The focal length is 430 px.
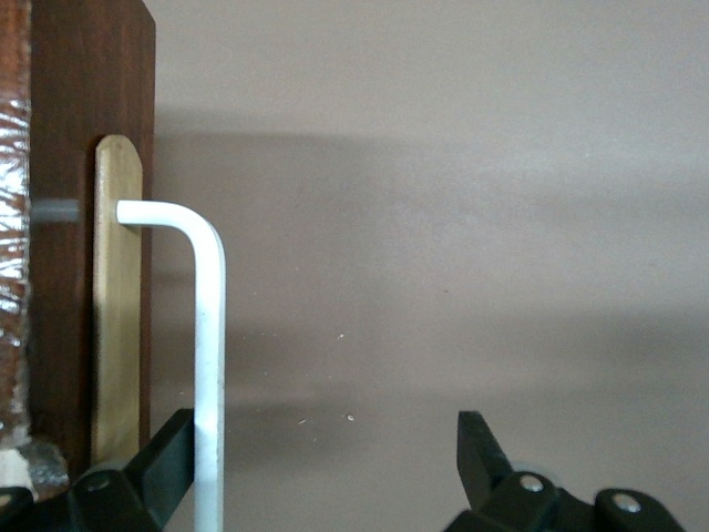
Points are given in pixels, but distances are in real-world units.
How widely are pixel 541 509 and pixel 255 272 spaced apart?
0.22 metres

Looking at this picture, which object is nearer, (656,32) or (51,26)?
(51,26)

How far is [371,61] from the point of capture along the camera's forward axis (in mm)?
287

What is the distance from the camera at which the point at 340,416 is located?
11.21 inches

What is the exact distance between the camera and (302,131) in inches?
11.18

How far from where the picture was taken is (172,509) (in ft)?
0.41

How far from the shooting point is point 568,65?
0.29 m

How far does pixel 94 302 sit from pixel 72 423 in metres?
0.04

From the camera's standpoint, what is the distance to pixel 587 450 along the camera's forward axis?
0.968ft

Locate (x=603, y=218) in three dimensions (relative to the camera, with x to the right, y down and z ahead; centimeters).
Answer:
(17.0, -3.6, 29.6)

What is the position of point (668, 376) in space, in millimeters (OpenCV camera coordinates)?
(218, 74, 299)

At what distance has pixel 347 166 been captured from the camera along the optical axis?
0.937 ft

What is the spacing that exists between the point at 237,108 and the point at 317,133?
55 millimetres

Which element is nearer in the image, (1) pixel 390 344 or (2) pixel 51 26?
(2) pixel 51 26

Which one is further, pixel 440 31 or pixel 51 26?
pixel 440 31

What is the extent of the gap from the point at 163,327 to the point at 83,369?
15.4 centimetres

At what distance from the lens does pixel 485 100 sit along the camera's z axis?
0.29m

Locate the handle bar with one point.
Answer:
[208, 333]
